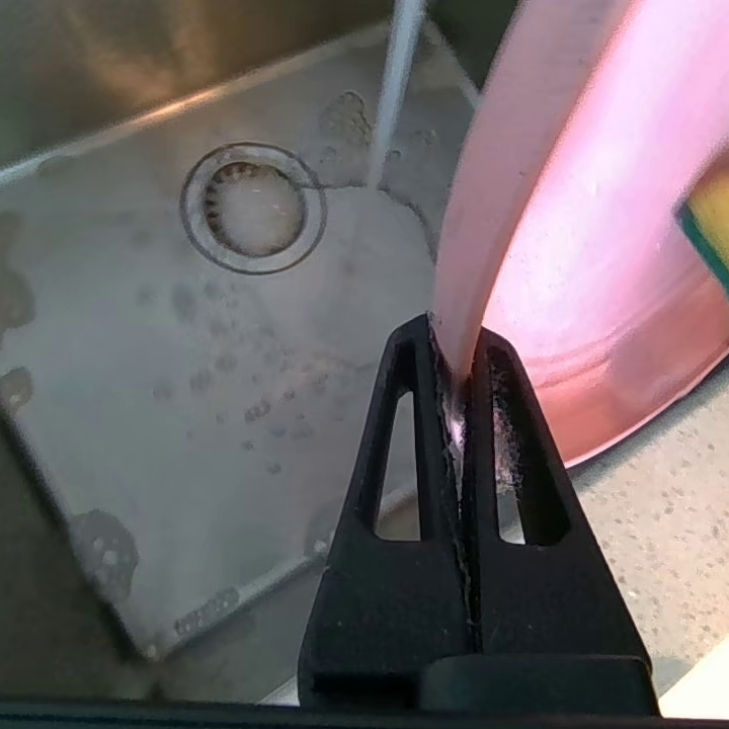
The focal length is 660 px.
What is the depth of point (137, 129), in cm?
53.7
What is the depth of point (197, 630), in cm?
46.1
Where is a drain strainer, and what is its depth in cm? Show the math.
Pixel: (251, 190)
Edges: (181, 208), (324, 208)
Apparent size = 324 - 181 = 143 px
Actual size ~ 11.7 cm
Distance from the camera = focal length * actual size / apparent size = 660 * 11.7 / 143 = 54.0 cm
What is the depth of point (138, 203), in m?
0.52
